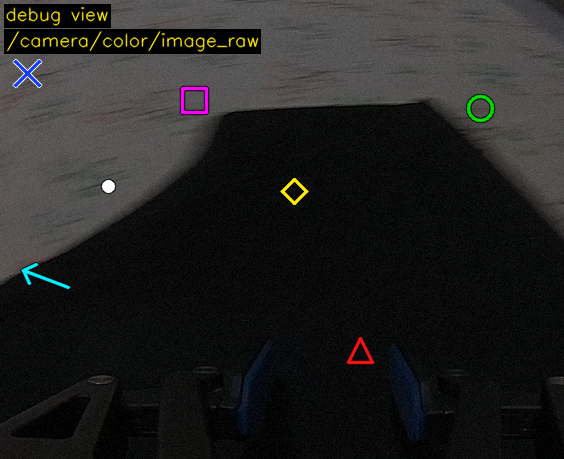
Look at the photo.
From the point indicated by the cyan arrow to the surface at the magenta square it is 5.5 inches.
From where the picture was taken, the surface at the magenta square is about 10.9 inches away.
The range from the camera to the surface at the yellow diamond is 8.8 inches.
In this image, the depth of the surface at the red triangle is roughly 6.6 inches.
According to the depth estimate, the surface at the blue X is 12.3 inches from the camera.
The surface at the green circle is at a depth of 10.9 inches.
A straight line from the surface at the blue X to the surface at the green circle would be 12.7 inches long.
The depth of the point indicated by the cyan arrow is 7.7 inches.
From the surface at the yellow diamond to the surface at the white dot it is 3.7 inches.
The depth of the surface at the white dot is 9.1 inches.
